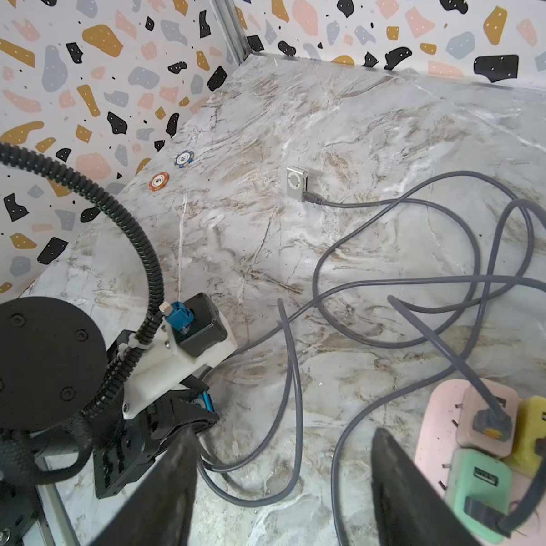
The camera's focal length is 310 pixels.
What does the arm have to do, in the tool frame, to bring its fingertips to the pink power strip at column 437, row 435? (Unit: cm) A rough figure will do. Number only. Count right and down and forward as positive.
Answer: 12, 12, 10
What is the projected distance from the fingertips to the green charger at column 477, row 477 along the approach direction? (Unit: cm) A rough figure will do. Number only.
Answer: 5
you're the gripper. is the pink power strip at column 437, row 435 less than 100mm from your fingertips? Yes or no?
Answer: No
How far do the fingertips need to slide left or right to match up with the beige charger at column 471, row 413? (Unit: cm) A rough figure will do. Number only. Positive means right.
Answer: 12
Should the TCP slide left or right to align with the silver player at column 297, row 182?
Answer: right
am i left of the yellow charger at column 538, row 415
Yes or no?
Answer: Yes
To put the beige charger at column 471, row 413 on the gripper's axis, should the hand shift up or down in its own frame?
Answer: down
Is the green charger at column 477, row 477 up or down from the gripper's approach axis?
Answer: down
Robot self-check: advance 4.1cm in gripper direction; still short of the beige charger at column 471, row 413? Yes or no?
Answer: Yes
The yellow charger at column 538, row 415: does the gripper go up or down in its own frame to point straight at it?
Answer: down
